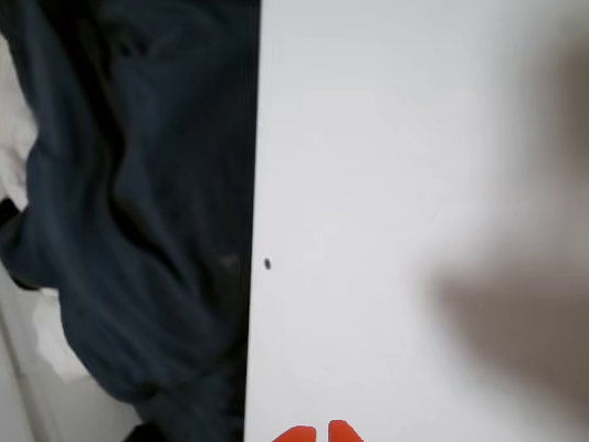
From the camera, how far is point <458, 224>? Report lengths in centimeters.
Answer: approximately 14.1 cm
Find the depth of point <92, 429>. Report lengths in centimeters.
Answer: approximately 99.2 cm
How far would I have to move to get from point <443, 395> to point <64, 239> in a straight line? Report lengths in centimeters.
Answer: approximately 44.5 cm
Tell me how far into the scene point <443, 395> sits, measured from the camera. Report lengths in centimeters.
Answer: approximately 15.9 cm
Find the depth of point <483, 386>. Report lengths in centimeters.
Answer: approximately 14.3 cm
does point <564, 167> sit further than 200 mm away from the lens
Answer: no
